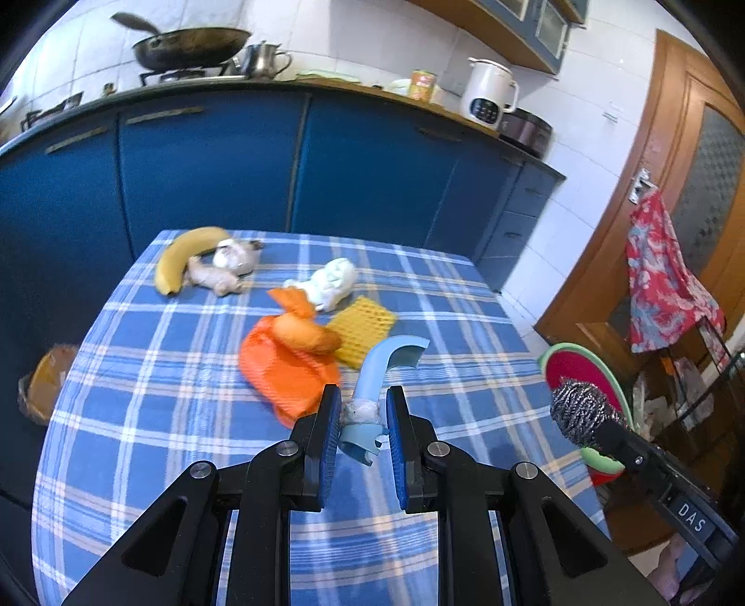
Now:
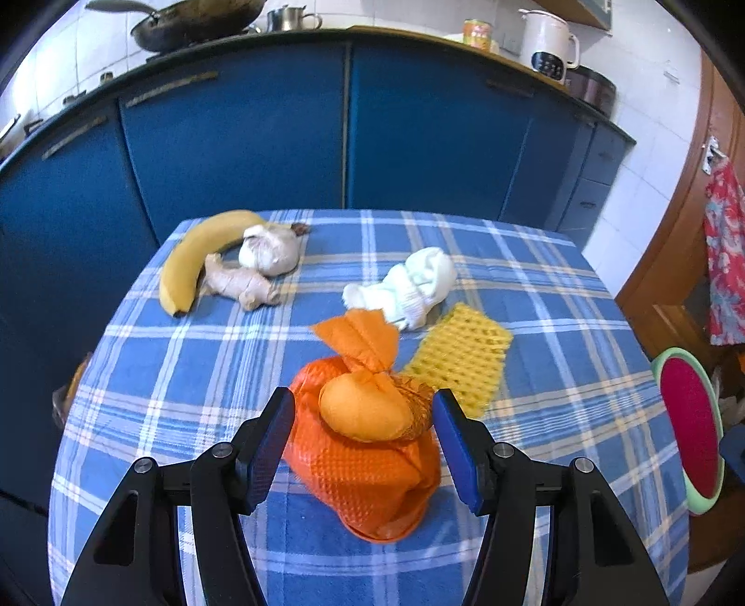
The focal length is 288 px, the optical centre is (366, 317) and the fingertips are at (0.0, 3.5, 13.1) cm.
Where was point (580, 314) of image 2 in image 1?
[461, 310]
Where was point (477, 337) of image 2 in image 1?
[371, 316]
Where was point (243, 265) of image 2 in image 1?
[216, 266]
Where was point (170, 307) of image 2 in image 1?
[165, 288]
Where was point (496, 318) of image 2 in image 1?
[388, 307]
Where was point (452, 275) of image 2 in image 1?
[354, 276]
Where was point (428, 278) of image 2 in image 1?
[337, 276]
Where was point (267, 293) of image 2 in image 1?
[234, 284]
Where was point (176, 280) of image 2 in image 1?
[171, 270]
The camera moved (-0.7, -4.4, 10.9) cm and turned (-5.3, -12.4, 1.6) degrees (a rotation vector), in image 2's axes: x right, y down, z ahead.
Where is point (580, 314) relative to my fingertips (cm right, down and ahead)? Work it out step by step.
Same point in image 1: (461, 310)
Lens distortion: too large to triangulate
Depth: about 23.0 cm
Right of the camera: about 21.6 cm
Down from the camera: about -0.4 cm
From the fingertips = (right, down, depth) - fingertips = (21.6, -0.4, 23.0) - (0.0, 3.5, 13.1) = (21.6, -3.9, 9.9) cm
Would the fingertips close on that exact spot? no
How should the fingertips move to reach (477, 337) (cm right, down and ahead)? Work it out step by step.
Same point in image 1: (371, 316)
Lens distortion: small
With the camera's turn undone = (371, 316) rotated by (5.3, 12.4, -1.6) degrees = (434, 288)
Parallax in y = 288 - 337 = -49 px
Pixels from centre = 288 - 317 = -29 px
Depth = (focal length * move down - pixels from centre * move ahead) / parallax = (288 * (-4.4) - (-29) * 10.9) / (-49) = (-1267.2 - (-316.1)) / (-49) = -951.1 / (-49) = 19.4 cm
Right of the camera: about 8.0 cm
Down from the camera: about 1.4 cm
From the fingertips = (right, down, depth) - fingertips = (8.0, 1.4, 19.4) - (0.0, 3.5, 13.1) = (8.0, -2.1, 6.3) cm
Would the fingertips close on that exact spot? no
